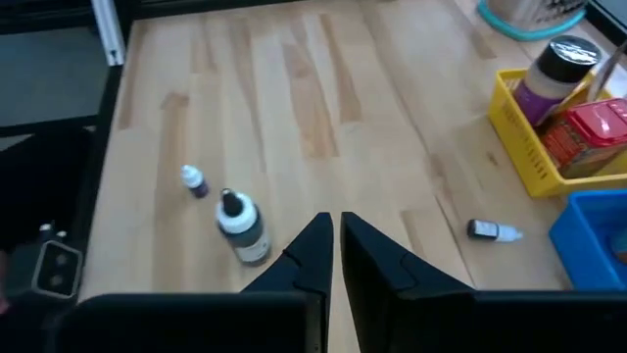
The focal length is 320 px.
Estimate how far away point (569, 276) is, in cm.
29.0
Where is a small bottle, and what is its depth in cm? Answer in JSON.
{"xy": [192, 176], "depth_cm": 31.4}
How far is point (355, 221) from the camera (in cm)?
9.7
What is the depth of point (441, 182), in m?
0.350
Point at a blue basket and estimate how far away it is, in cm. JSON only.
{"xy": [586, 255], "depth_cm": 26.2}
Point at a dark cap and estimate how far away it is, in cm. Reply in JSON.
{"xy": [569, 57], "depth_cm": 28.8}
